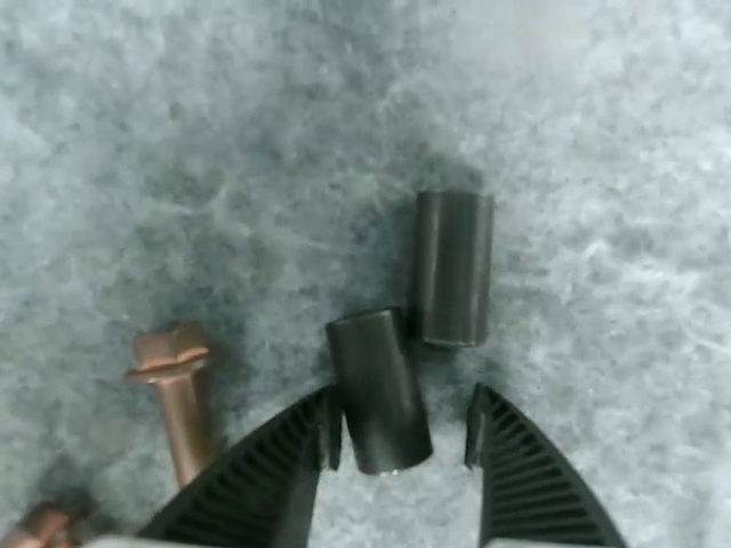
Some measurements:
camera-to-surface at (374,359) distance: 5 inches
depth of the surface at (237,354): 5 inches
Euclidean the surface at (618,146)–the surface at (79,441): 6 inches
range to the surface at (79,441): 5 inches
